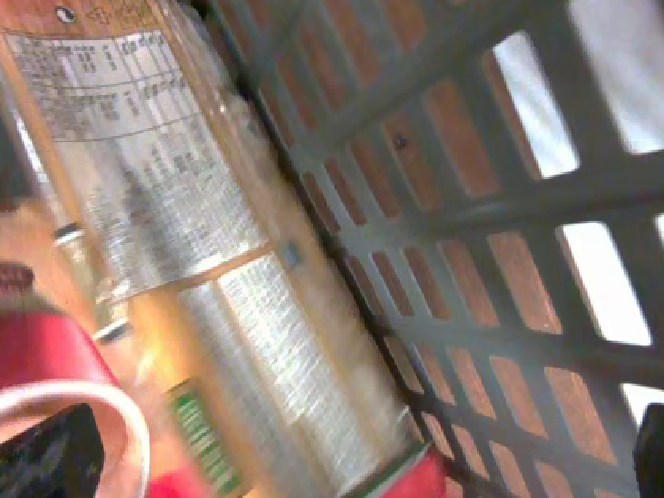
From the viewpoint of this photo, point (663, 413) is 8.3 centimetres away.
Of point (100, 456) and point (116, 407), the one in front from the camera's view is point (100, 456).
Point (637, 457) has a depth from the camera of 9.0 centimetres.
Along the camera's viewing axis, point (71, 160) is 15.5 centimetres out.
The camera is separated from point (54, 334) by 14.8 centimetres.
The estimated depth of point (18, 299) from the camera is 14.7 centimetres.
